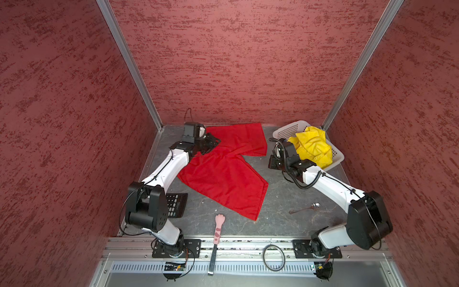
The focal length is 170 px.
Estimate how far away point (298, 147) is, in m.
1.01
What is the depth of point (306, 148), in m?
0.99
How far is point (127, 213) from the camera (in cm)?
45.8
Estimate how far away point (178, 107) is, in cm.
115.2
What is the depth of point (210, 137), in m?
0.78
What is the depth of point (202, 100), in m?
1.10
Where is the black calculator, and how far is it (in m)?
(178, 200), 0.863 m
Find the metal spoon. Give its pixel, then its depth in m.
(316, 205), 0.858 m
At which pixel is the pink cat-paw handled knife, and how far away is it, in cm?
(220, 219), 81.3 cm
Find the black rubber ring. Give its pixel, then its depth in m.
(283, 255), 0.728 m
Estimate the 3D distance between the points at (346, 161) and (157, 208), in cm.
106.3
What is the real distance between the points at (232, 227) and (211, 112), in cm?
72.7
